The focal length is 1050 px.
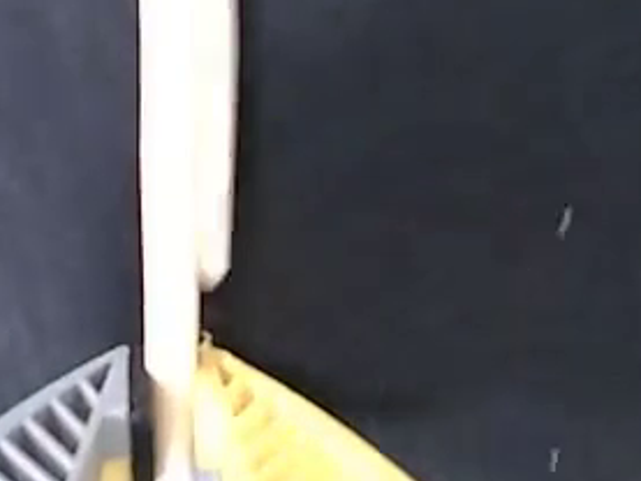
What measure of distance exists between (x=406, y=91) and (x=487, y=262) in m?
0.020

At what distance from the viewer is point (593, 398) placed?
0.377 ft

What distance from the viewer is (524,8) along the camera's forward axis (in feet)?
0.338

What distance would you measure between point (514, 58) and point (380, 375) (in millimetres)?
36

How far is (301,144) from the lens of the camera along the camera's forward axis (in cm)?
10.7

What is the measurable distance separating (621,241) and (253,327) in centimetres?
3.8

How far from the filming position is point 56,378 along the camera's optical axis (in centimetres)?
11.6

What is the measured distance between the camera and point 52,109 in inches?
4.20

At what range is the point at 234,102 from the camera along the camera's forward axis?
0.106 meters

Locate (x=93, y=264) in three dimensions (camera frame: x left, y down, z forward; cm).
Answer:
(2.4, 0.3, 11.2)

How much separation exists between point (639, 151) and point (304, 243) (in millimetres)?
34

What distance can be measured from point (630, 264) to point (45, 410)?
0.061 meters

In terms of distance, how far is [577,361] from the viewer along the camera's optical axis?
0.373ft

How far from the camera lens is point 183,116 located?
106 mm

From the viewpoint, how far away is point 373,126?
0.107m

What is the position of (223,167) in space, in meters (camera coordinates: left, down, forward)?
(0.010, -0.007, 0.108)

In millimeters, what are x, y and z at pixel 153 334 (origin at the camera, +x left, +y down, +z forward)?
(18, 10, 111)
